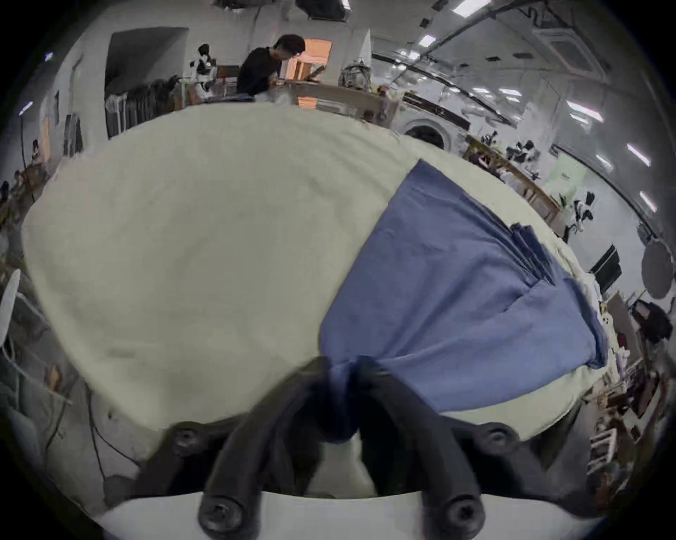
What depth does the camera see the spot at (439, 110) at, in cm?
103.4 centimeters.
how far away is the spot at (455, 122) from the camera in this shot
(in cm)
106.8 centimeters.
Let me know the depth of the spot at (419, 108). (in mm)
1062 millimeters.
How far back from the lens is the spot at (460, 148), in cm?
121.8 centimeters.
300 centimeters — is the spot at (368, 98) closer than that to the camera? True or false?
True.
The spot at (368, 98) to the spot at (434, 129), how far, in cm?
55.6 centimeters.
